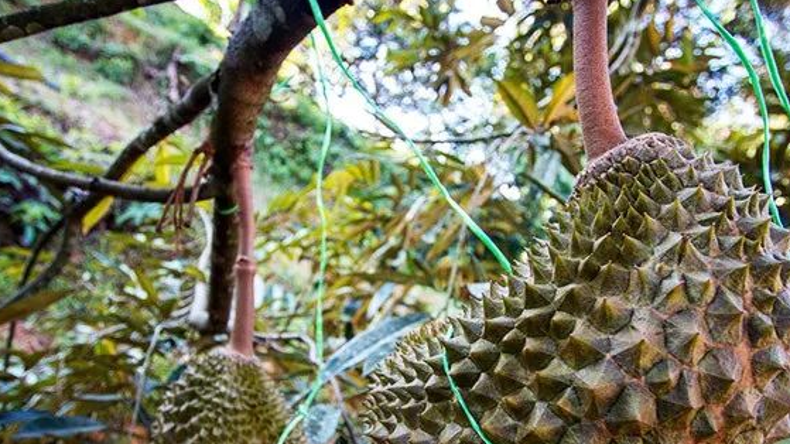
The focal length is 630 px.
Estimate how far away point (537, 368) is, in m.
0.347
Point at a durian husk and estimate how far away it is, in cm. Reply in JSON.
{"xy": [605, 364], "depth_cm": 32.6}
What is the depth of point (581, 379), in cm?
32.9
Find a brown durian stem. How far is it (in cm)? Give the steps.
Position in the image: (243, 253)
Opposite edges: (243, 355), (246, 143)
Apparent size = sqrt((246 - 243)**2 + (355 - 143)**2) = 212 px
Physical size ~ 19.2 cm
Distance = focal length * physical size / apparent size = 630 * 19.2 / 212 = 57.1 cm
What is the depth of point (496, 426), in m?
0.346
